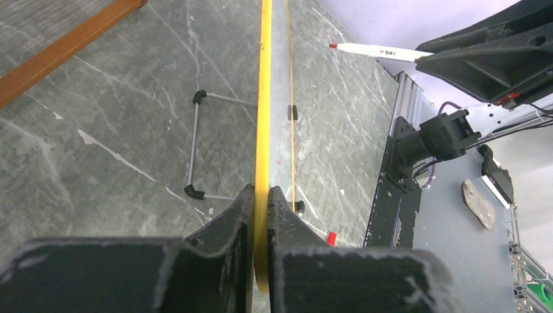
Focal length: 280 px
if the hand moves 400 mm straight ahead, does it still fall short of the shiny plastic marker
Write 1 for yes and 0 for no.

0

